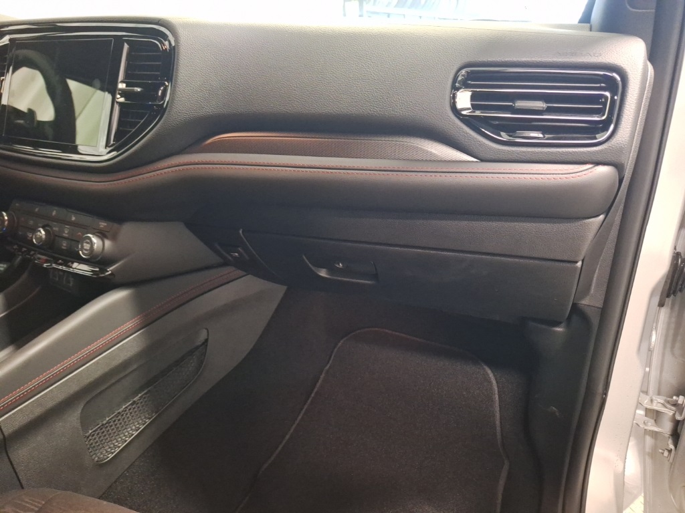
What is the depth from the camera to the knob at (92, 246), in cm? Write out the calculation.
Edges: (90, 233), (90, 260)
Real size across the line of sight ≈ 3.3 cm
Size in the image = 260 - 233 = 27 px
Focal length ≈ 460 px
Depth = focal length × real size / size in the image = 460 × 3.3 / 27 = 56.2 cm
